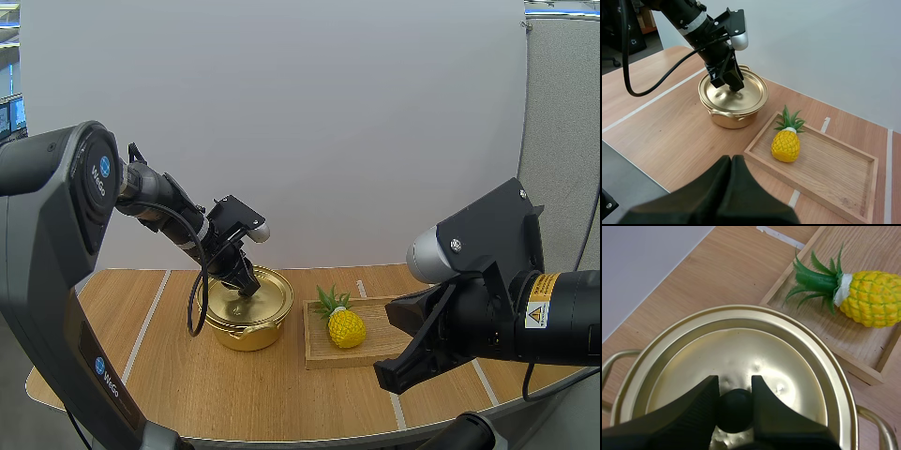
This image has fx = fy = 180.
Input: What is the depth value of the pineapple seen at column 786, row 144, in mm?
Output: 364 mm
Input: How far back from the surface at column 864, row 36 is the surface at column 718, row 7 along the optical axis, in mm?
Output: 154 mm
Input: What is the depth value of the tray seen at column 836, row 187, in mm?
Output: 368 mm
Input: From the camera's point of view, is the surface at column 723, row 111 more than 900 mm away?
Output: No
